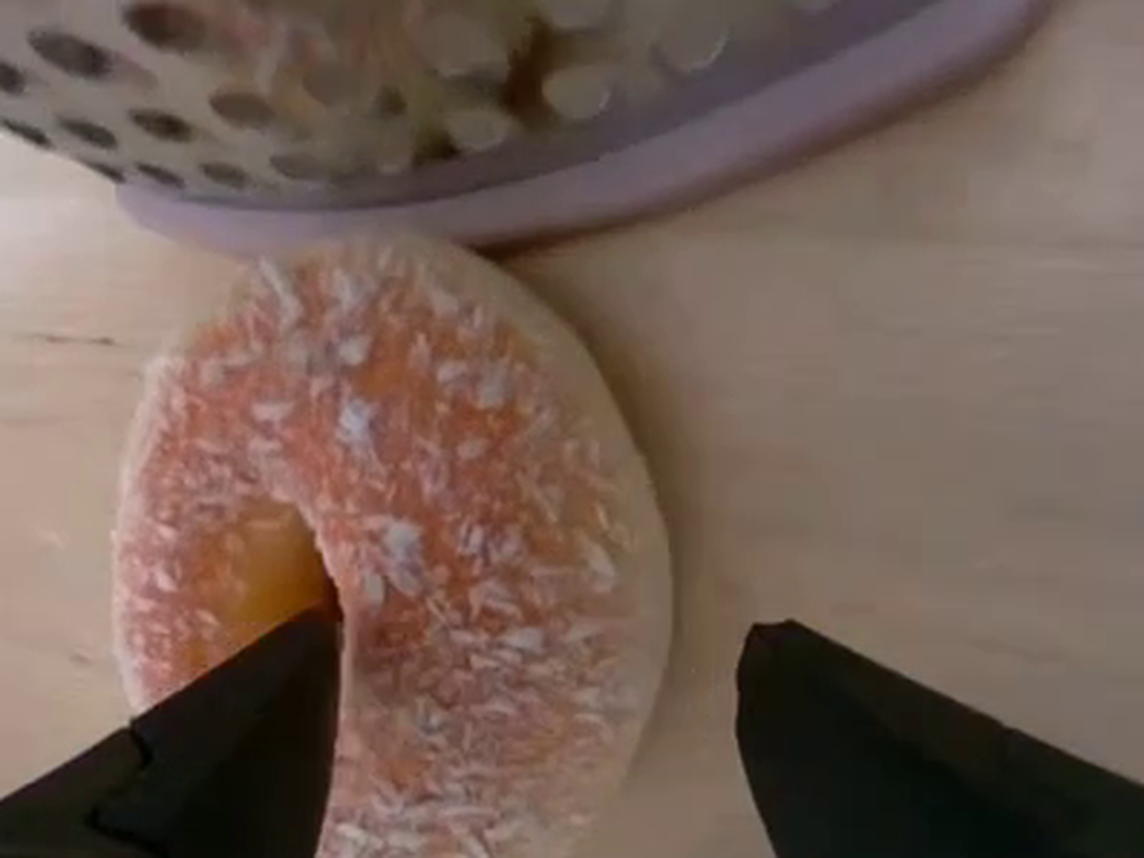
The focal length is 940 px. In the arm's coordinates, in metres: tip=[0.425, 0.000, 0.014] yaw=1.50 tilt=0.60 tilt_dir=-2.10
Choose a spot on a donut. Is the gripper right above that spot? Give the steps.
Donut: at (399, 580)
Going straight down, the gripper lands at: (552, 644)
Error right in the image: about -0.019 m
Error up in the image: about 0.007 m
Image right, in the arm's axes = (cos(yaw), sin(yaw)) = (cos(1.50), sin(1.50)) = (0.071, 0.997)
Image up, in the arm's axes = (-sin(yaw), cos(yaw)) = (-0.997, 0.071)
Move = error right * image right + error up * image up = -0.019 * (0.071, 0.997) + 0.007 * (-0.997, 0.071) = (-0.008, -0.018) m
Target = tip + move = (0.425, 0.000) + (-0.008, -0.018) = (0.417, -0.018) m
Length of the move = sqrt((-0.008)^2 + (-0.018)^2) = 0.01970 m
Lined up (within 0.02 m)? 0.01970 < 0.02, so yes
